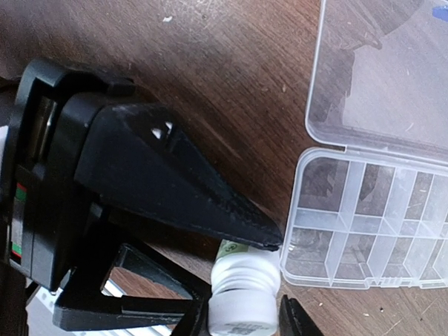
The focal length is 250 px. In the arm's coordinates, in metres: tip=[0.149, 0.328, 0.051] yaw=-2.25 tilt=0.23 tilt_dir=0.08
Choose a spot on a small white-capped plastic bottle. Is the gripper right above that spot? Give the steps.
Small white-capped plastic bottle: pixel (246, 271)
Going straight down, the gripper lands at: (245, 310)
Offset right in the picture ≈ 0.002 m
Offset up in the picture ≈ 0.022 m
Picture right, in the arm's axes = (cos(yaw), sin(yaw)) = (cos(-2.25), sin(-2.25)) = (-0.628, -0.778)
Picture up, in the arm's axes = (-sin(yaw), cos(yaw)) = (0.778, -0.628)
Move = offset right * picture right + offset up * picture up = 0.002 * (-0.628, -0.778) + 0.022 * (0.778, -0.628) = (0.016, -0.015) m
Target = tip + move = (0.149, 0.328) + (0.016, -0.015) = (0.165, 0.313) m
Length of the move = sqrt(0.016^2 + (-0.015)^2) = 0.022 m
Lined up (within 0.02 m)? 0.022 >= 0.02, so no
